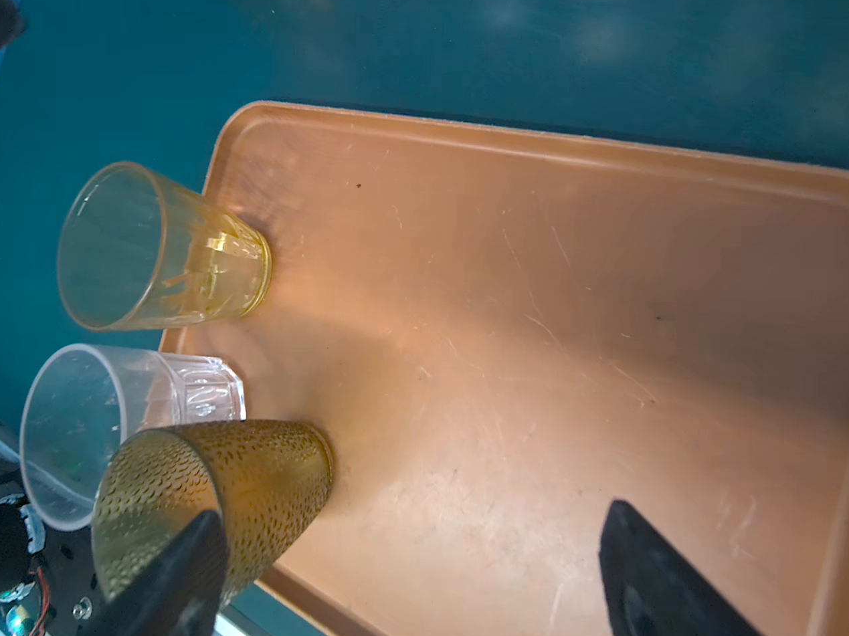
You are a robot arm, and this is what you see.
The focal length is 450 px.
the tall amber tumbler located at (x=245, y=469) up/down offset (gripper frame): 0.069 m down.
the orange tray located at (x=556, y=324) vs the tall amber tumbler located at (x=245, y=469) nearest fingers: The tall amber tumbler.
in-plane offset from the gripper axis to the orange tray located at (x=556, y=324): 0.081 m right, then 0.037 m down.
